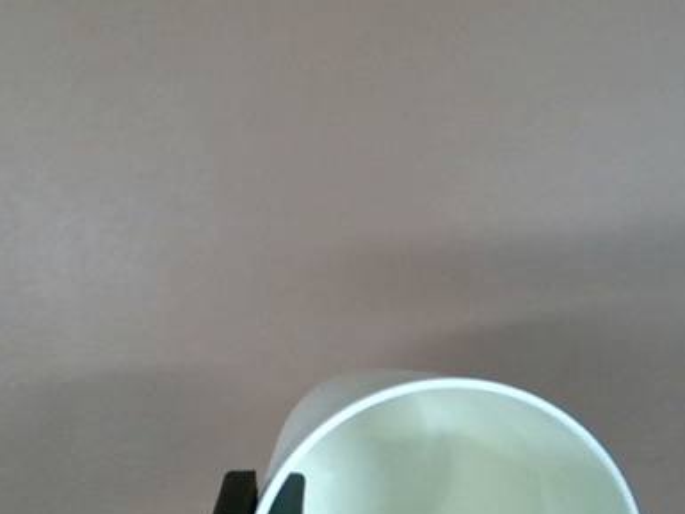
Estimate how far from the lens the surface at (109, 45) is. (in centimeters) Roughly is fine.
32 centimeters
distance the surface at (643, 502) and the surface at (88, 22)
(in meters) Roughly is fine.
0.36 meters
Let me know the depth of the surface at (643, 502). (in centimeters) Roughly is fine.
34 centimeters
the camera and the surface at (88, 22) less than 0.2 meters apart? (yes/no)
no
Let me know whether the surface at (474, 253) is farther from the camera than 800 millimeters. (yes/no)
no
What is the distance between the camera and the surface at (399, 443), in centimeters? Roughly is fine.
21 centimeters
